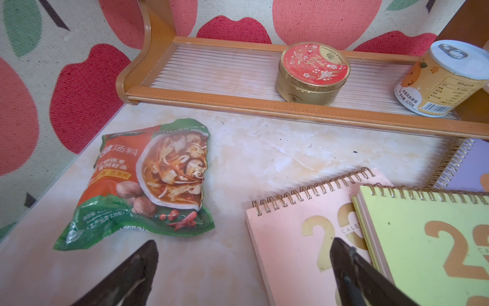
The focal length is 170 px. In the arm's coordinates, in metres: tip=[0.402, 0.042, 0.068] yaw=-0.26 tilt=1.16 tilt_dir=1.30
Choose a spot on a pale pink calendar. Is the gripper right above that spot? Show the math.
Pale pink calendar: pixel (296, 222)
Where the gripper would land: (240, 263)
Offset right in the picture ≈ 0.052 m
Offset up in the picture ≈ 0.030 m
Picture right, in the arm's axes = (cos(yaw), sin(yaw)) = (cos(-0.26), sin(-0.26)) = (0.966, -0.257)
Picture up, in the arm's axes = (-sin(yaw), cos(yaw)) = (0.257, 0.966)
Move = offset right × picture right + offset up × picture up = 0.052 × (0.966, -0.257) + 0.030 × (0.257, 0.966) = (0.058, 0.016) m
New position = tip + move = (0.402, 0.042) + (0.058, 0.016) = (0.460, 0.058) m
Length of the move = √(0.058² + 0.016²) = 0.060 m
Lined up (within 0.02 m)? 0.060 ≥ 0.02, so no
